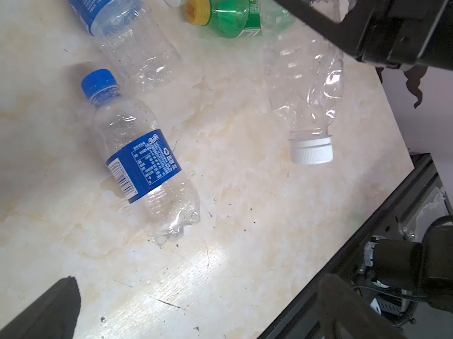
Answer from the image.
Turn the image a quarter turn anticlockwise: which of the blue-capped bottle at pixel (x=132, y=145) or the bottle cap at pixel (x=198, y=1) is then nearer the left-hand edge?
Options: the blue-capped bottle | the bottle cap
the bottle cap
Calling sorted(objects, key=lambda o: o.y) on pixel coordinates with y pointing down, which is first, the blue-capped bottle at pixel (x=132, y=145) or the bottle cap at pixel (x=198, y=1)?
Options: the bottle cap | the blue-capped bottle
the bottle cap
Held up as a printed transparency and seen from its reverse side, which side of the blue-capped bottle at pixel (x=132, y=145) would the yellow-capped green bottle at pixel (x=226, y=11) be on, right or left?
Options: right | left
left
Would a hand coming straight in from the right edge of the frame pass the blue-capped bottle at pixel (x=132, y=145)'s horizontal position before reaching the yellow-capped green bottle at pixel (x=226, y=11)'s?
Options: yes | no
no
